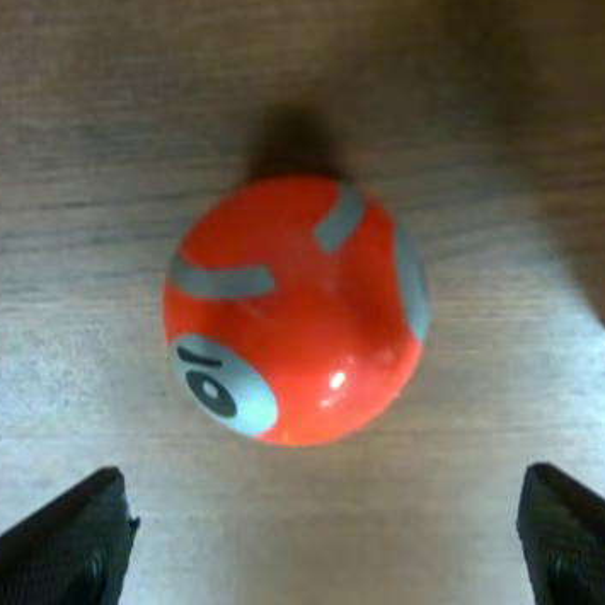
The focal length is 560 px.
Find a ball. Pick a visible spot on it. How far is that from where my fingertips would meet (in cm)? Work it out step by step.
Where the fingertips would meet: at (325, 495), depth ~ 9.5 cm
Ball: at (297, 316), depth ~ 10.3 cm
Ahead = object depth - fingertip depth = 10.3 - 9.5 = 0.8 cm
Right of the fingertips ~ -0.5 cm
Down from the fingertips ~ -3.1 cm
Distance = sqrt(ahead**2 + right**2 + down**2) = sqrt(0.8**2 + (-0.5)**2 + (-3.1)**2) = 3.2 cm
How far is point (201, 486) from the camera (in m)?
0.20
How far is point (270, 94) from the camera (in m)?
0.14
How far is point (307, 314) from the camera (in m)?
0.10
